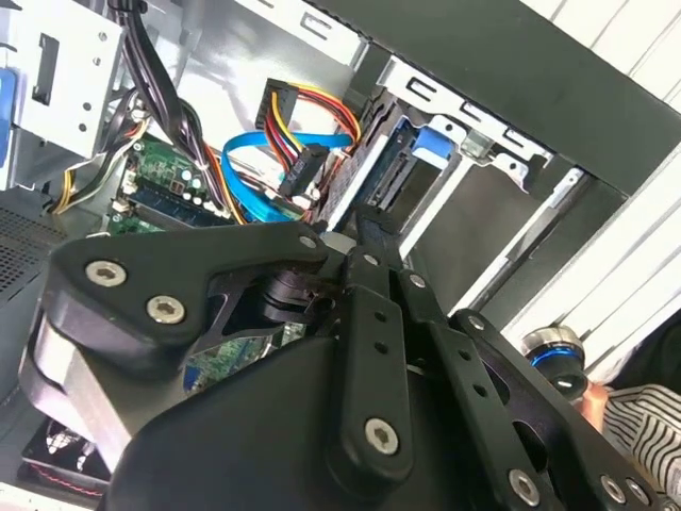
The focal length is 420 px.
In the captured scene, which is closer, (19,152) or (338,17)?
(338,17)

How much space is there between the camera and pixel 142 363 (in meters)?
0.066

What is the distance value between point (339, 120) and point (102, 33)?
0.121 meters

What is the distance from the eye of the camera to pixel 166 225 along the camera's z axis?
0.353 m

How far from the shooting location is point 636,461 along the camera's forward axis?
683 mm

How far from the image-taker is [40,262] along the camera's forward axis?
1.013 ft

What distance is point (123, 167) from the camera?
346 mm

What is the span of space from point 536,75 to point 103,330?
166mm

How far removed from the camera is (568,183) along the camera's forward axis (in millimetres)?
186

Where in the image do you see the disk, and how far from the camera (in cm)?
(374, 175), 21.0 cm

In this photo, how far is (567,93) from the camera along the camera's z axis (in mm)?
161

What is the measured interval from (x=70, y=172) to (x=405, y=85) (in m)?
0.280

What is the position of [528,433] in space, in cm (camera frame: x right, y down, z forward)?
(4.5, 4.3, 9.9)

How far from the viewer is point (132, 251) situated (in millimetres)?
78

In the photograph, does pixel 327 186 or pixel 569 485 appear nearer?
pixel 569 485

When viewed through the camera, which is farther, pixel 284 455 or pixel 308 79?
pixel 308 79

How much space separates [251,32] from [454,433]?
312mm

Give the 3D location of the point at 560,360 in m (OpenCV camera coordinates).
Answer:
(0.222, 0.107, 0.419)
